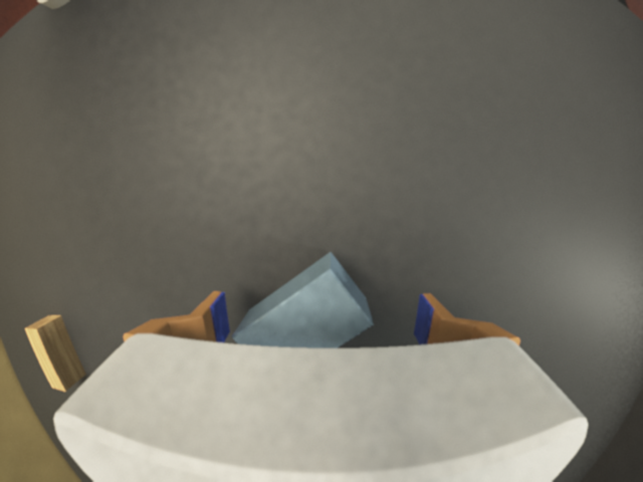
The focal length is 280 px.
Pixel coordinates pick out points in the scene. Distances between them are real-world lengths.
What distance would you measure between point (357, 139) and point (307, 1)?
0.08 meters

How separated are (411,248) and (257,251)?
76 millimetres

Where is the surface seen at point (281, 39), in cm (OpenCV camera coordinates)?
(-2.0, -10.3, 11.9)

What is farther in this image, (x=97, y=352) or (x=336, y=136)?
(x=97, y=352)

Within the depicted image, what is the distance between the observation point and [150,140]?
0.13 m

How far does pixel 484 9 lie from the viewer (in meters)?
0.11

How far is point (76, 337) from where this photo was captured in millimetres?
158

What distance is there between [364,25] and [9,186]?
30.6 cm

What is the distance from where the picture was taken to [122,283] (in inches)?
5.76

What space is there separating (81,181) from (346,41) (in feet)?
0.59

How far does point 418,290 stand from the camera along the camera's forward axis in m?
0.14

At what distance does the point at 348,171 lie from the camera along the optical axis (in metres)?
0.13

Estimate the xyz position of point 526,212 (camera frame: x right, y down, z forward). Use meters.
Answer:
(0.115, -0.016, 0.130)

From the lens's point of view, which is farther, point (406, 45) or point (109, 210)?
point (109, 210)

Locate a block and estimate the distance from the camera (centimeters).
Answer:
(308,311), 11.0 centimeters

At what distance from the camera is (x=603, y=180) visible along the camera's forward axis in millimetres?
122

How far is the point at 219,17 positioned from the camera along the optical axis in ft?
0.38
